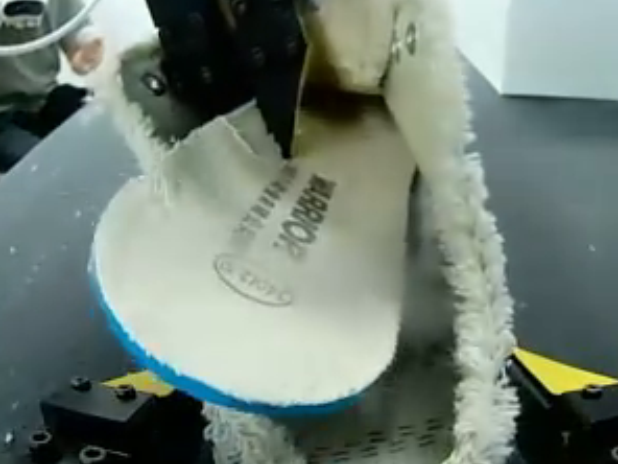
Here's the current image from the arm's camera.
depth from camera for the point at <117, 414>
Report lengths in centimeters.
~7 centimetres

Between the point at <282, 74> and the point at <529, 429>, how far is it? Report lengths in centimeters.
~12 centimetres

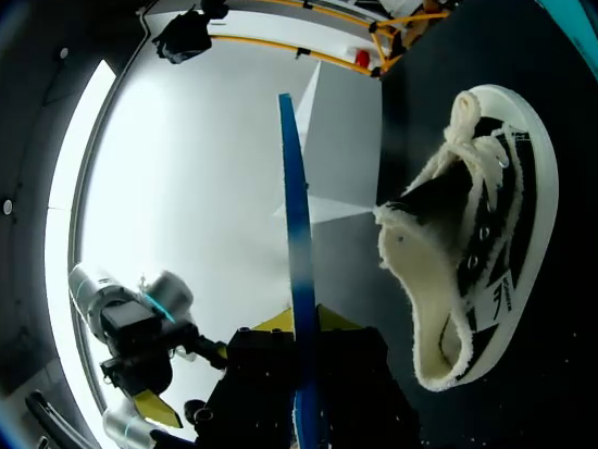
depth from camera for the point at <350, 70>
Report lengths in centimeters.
~39 centimetres

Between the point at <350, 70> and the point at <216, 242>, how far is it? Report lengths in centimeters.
~138 centimetres

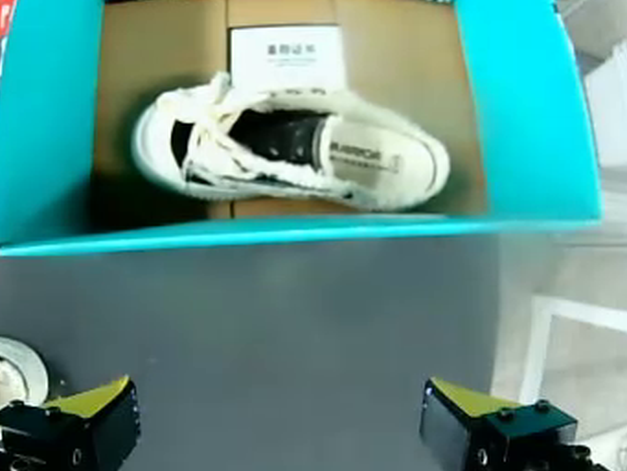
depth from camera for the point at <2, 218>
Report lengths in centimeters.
~19 centimetres

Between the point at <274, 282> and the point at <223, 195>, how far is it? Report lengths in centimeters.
~9 centimetres

